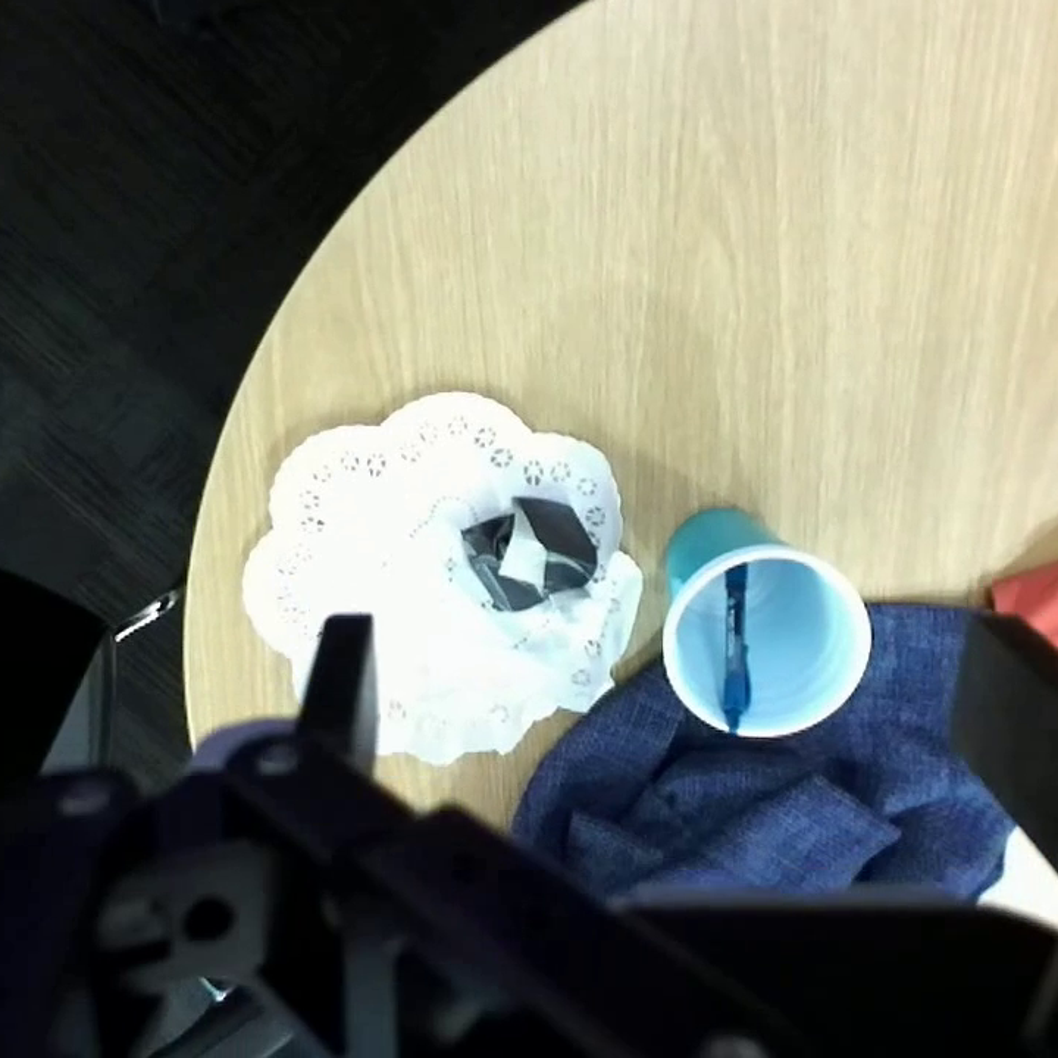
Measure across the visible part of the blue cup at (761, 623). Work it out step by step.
Real span ≈ 9.4 cm
Endpoints: (664, 623), (867, 623)
Span in the image = 867 - 664 = 203 px
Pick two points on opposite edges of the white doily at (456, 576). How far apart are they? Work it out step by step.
Real span ≈ 21.9 cm
Endpoints: (266, 640), (620, 522)
Span in the image = sqrt((620 - 266)^2 + (640 - 522)^2) = 373 px
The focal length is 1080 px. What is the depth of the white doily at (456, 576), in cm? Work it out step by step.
Depth = focal length * real span / span in the image = 1080 * 21.9 / 373 = 63.4 cm
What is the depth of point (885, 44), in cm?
53.6
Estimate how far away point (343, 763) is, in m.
0.116
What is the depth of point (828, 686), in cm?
52.2
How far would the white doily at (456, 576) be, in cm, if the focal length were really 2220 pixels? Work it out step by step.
Depth = focal length * real span / span in the image = 2220 * 21.9 / 373 = 130.3 cm
